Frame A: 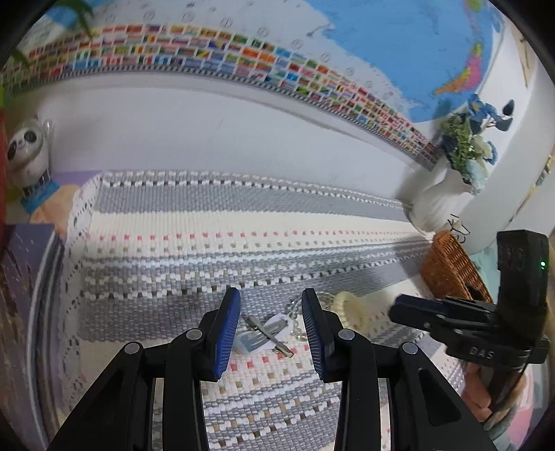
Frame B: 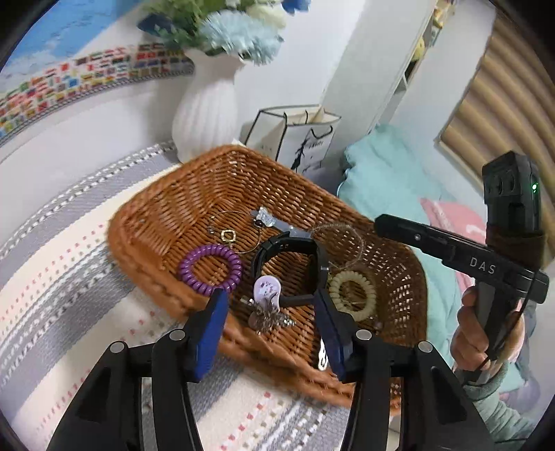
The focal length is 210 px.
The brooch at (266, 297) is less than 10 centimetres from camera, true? no
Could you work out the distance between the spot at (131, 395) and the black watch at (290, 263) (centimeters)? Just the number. 18.7
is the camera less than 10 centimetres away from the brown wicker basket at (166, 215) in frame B no
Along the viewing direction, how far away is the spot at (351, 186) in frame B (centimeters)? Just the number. 33.6
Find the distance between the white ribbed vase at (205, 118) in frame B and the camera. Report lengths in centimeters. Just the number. 22.6
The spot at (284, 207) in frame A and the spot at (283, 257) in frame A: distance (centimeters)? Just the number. 7.3
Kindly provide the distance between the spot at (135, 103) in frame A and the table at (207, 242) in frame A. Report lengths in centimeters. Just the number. 18.3
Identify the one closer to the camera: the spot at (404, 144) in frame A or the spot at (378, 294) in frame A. spot at (378, 294) in frame A
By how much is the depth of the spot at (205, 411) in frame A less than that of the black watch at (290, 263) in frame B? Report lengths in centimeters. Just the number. 11.3
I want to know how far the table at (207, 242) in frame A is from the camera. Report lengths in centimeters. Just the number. 19.6
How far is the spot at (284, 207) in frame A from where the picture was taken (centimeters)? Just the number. 26.6
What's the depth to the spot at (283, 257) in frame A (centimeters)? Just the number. 22.3
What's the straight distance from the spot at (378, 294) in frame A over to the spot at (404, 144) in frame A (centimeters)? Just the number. 29.4
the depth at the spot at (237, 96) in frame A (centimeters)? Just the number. 20.6
